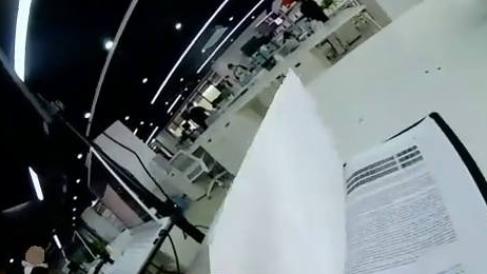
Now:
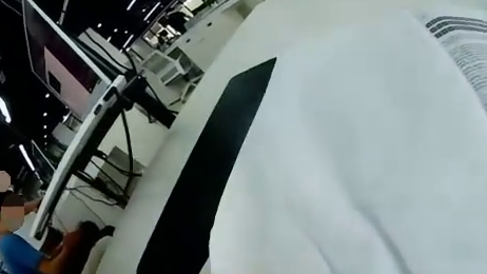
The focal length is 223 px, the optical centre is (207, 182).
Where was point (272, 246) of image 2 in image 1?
out of view
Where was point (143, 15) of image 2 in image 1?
[167, 107]
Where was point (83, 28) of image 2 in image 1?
[112, 121]
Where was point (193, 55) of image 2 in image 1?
[215, 154]
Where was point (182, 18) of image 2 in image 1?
[203, 113]
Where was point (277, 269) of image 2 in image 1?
out of view
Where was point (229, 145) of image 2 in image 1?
hidden
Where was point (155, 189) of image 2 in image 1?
out of view
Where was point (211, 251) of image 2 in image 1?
out of view
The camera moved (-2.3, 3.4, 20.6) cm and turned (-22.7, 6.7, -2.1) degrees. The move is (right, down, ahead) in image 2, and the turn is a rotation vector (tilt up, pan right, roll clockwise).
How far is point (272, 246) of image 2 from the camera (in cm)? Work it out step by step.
Same point in image 1: out of view, so can't triangulate
Depth by eye ≈ 12.4 cm
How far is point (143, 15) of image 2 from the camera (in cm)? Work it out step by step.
Same point in image 1: (167, 107)
Lens distortion: too large to triangulate
Depth by eye ≈ 407.7 cm
